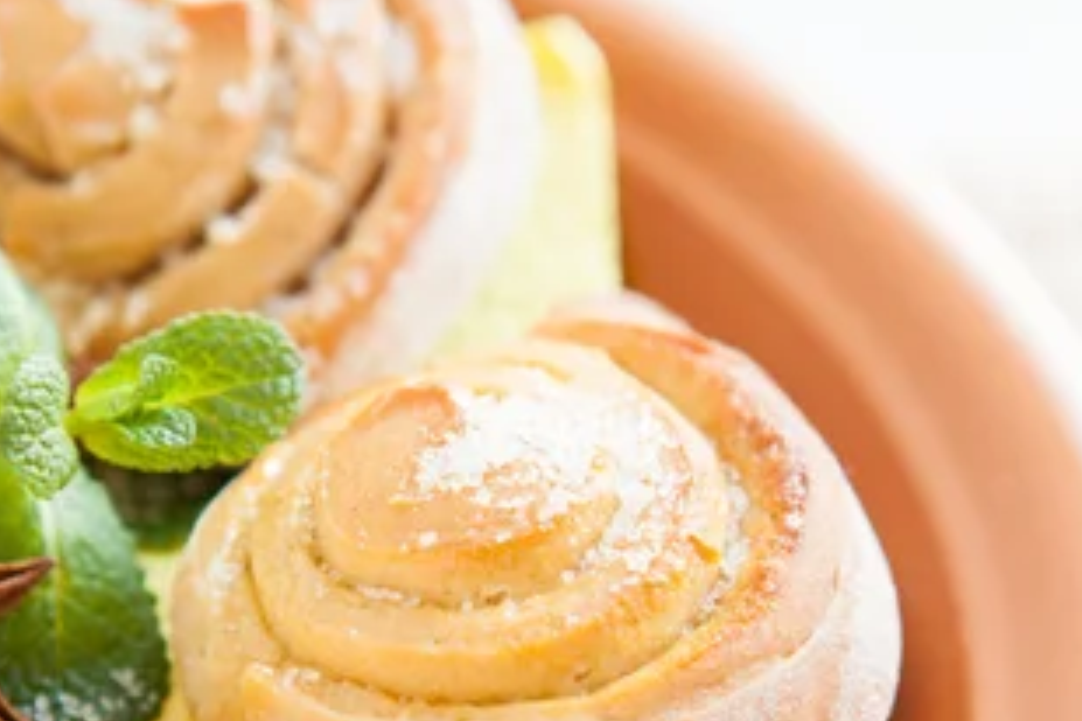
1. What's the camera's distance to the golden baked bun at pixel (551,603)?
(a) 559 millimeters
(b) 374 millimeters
b
